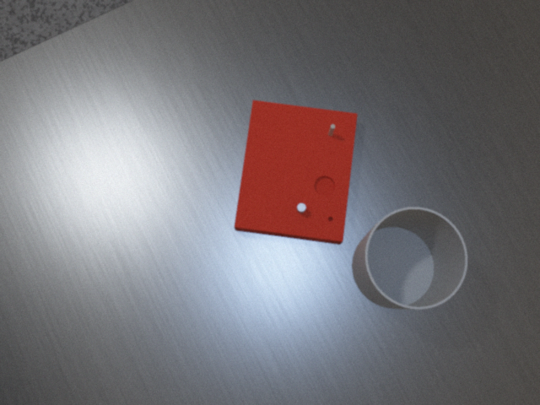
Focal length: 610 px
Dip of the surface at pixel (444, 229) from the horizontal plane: 89°
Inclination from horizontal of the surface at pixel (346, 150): 0°
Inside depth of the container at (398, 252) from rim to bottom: 8.7 centimetres
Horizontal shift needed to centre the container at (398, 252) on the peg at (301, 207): 10.1 centimetres
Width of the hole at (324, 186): 1.9 centimetres
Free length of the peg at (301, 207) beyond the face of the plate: 1.3 centimetres
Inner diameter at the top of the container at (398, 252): 7.8 centimetres
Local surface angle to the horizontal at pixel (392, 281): 0°
